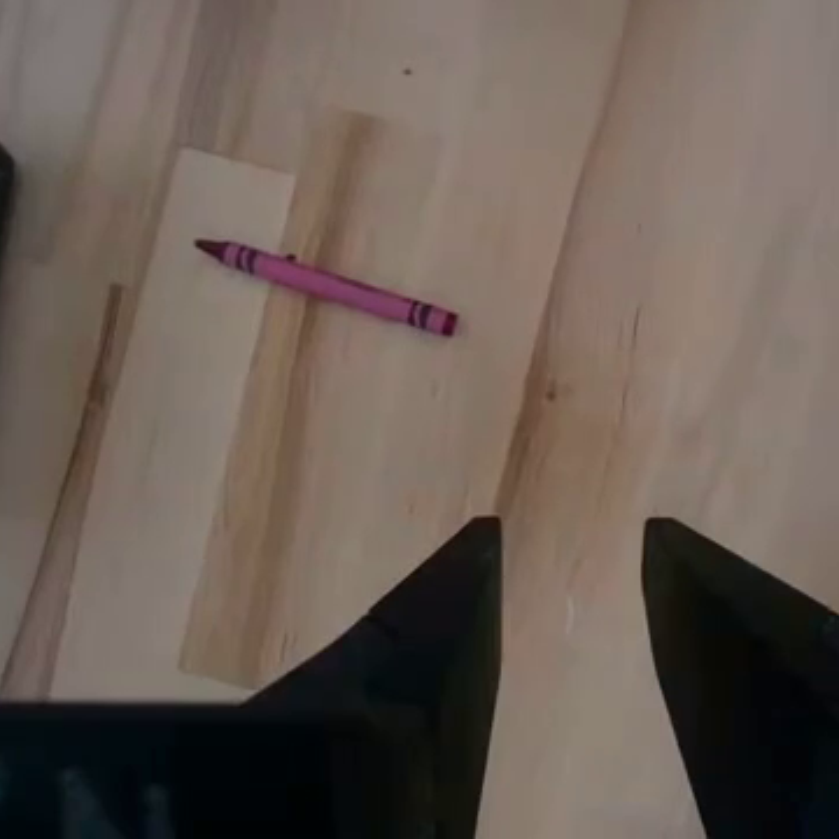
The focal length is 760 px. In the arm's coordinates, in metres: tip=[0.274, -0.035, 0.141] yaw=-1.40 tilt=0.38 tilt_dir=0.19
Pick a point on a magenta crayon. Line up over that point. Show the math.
Magenta crayon: pixel (327, 287)
Where the gripper would land: (551, 498)
Gap right in the picture: about -0.074 m
Gap up in the picture: about 0.071 m
Picture right, in the arm's axes = (cos(yaw), sin(yaw)) = (cos(-1.40), sin(-1.40)) = (0.170, -0.985)
Picture up, in the arm's axes = (-sin(yaw), cos(yaw)) = (0.985, 0.170)
Move = gap right * picture right + gap up * picture up = -0.074 * (0.170, -0.985) + 0.071 * (0.985, 0.170) = (0.057, 0.085) m
New position = tip + move = (0.274, -0.035) + (0.057, 0.085) = (0.331, 0.050) m
Length of the move = sqrt(0.057^2 + 0.085^2) = 0.102 m
Already lined up (within 0.02 m)? 0.102 >= 0.02, so no
